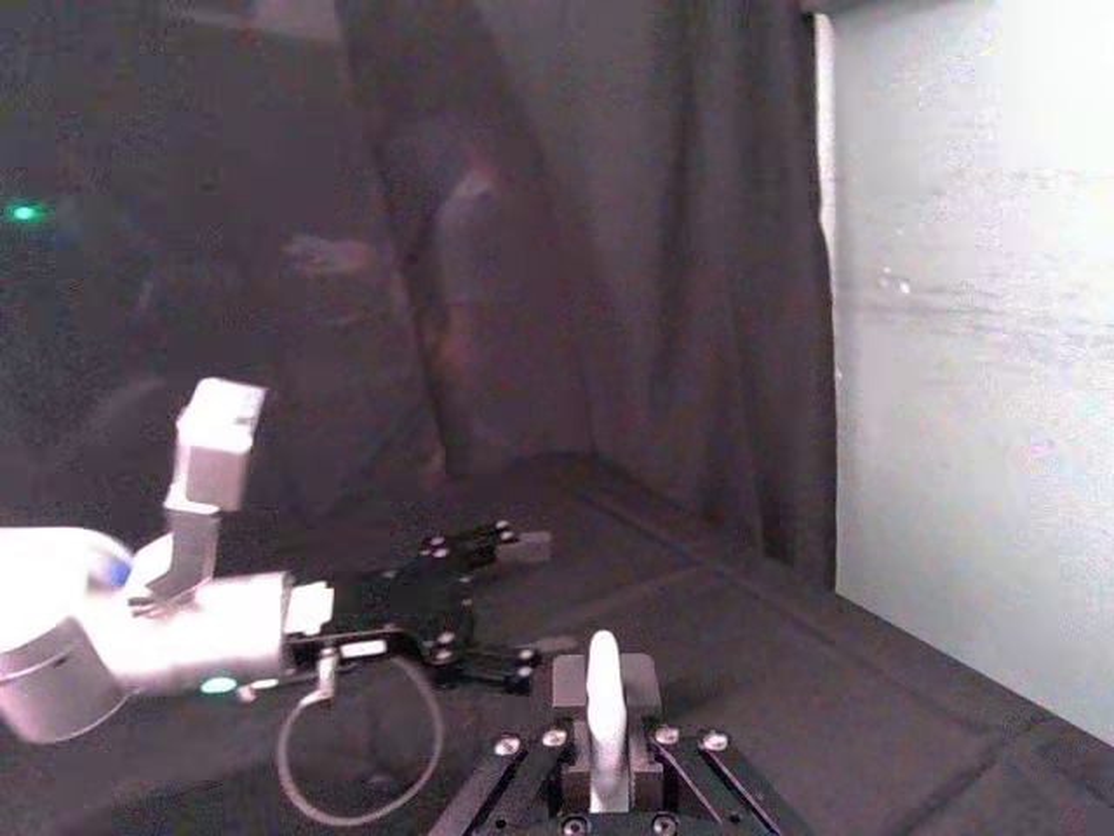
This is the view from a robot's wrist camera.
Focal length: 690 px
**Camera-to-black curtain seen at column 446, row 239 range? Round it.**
78 cm

